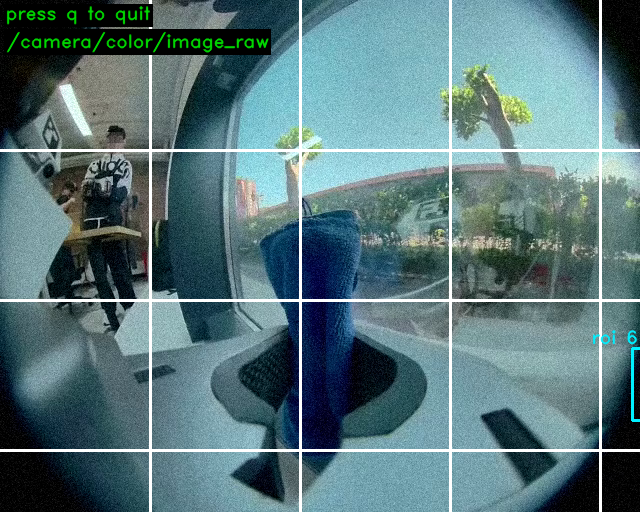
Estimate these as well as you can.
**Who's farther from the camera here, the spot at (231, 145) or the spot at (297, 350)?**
the spot at (231, 145)

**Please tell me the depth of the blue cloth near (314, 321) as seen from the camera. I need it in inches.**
3.0 inches

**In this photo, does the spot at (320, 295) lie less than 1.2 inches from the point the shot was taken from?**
no

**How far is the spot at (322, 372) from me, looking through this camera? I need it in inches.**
2.9 inches

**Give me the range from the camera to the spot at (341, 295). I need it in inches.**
2.9 inches

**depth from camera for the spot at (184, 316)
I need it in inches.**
9.7 inches

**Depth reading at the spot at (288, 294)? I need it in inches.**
3.2 inches

